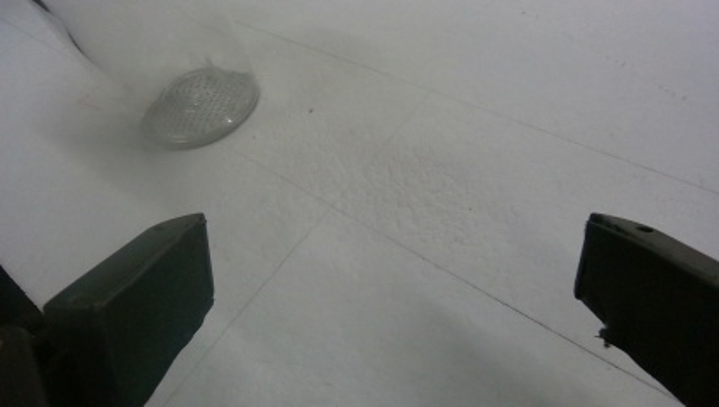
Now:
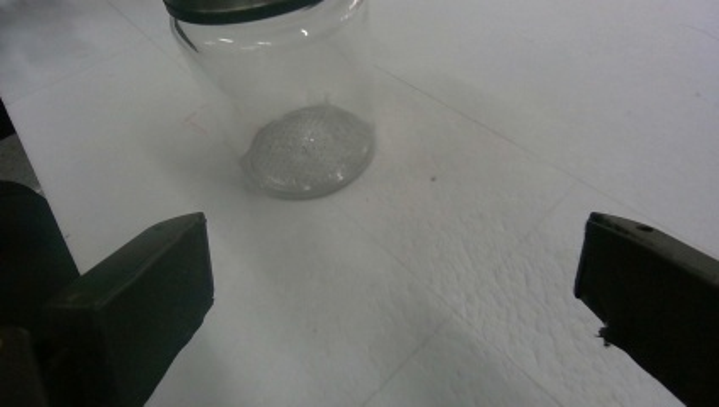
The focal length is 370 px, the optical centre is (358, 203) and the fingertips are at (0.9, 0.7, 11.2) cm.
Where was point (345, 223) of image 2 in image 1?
[236, 158]
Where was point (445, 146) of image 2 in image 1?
[320, 84]
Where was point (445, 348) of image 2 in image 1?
[324, 233]
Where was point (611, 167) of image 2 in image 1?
[457, 77]
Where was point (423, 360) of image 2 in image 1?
[306, 246]
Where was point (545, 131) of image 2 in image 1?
[404, 58]
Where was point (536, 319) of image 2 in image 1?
[397, 198]
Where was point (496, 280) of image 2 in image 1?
[365, 177]
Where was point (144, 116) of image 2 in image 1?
[35, 105]
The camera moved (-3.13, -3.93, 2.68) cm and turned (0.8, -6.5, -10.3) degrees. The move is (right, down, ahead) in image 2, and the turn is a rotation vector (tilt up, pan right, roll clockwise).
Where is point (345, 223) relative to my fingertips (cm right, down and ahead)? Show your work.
Same point in image 1: (236, 158)
Lens distortion: small
With the camera's turn undone = (236, 158) rotated by (-0.8, 6.5, 10.3) degrees = (290, 148)
Shift in y = 148 - 223 = -75 px
Pixels from centre = 148 - 203 = -55 px
Depth = (focal length * move down - pixels from centre * move ahead) / shift = (370 * (-3.93) - (-55) * 2.68) / (-75) = (-1454.1 - (-147.4)) / (-75) = -1306.7 / (-75) = 17.4 cm
Right of the camera = (x - centre x) * depth / focal length = (345 - 358) * 17.4 / 370 = -0.6 cm
Down from the camera = (y - centre y) * depth / focal length = (223 - 203) * 17.4 / 370 = 0.9 cm
From the fingertips = (right, down, depth) - fingertips = (-0.6, 0.9, 17.4) - (0.9, 0.7, 11.2) = (-1.5, 0.2, 6.2) cm
Between the fingers? no
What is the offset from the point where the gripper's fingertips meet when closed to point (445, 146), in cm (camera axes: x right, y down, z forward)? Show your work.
Same point in image 1: (320, 84)
Lens distortion: small
With the camera's turn undone = (320, 84) rotated by (-0.8, 6.5, 10.3) degrees = (383, 89)
Shift in x = 383 - 445 = -62 px
Pixels from centre = 383 - 358 = 25 px
Depth = (focal length * move right - pixels from centre * move ahead) / shift = (370 * (-3.13) - 25 * 2.68) / (-62) = (-1158.1 - 67) / (-62) = -1225.1 / (-62) = 19.8 cm
Right of the camera = (x - centre x) * depth / focal length = (445 - 358) * 19.8 / 370 = 4.7 cm
Down from the camera = (y - centre y) * depth / focal length = (146 - 203) * 19.8 / 370 = -3.1 cm
From the fingertips = (right, down, depth) - fingertips = (4.7, -3.1, 19.8) - (0.9, 0.7, 11.2) = (3.8, -3.8, 8.6) cm
Between the fingers? no
